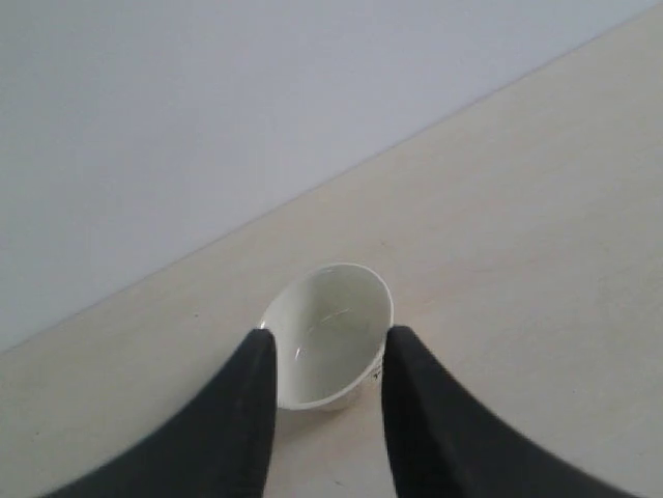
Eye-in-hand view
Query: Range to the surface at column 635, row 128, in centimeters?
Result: 46.4 cm.
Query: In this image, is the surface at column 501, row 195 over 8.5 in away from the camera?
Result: Yep.
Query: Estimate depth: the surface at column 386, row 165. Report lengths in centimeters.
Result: 60.9 cm.
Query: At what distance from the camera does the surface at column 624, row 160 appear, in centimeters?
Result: 44.4 cm.
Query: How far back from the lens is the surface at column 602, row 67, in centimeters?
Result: 54.5 cm.
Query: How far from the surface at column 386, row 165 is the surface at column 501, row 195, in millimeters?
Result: 164 mm.
